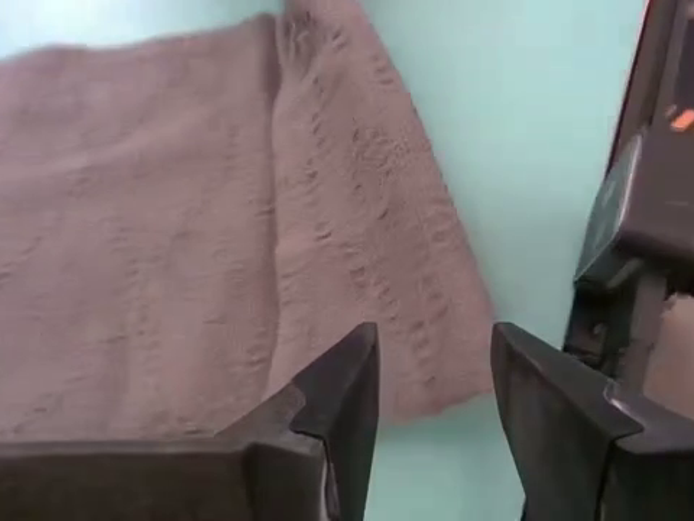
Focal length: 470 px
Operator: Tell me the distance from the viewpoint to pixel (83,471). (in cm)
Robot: 3.8 centimetres
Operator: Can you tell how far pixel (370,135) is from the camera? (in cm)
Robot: 21.3 centimetres
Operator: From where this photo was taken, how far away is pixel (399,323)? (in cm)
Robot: 18.1 centimetres
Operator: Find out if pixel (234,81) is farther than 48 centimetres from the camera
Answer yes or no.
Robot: no
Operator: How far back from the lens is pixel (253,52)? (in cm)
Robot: 27.6 centimetres
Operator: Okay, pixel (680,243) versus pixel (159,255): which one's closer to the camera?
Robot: pixel (680,243)
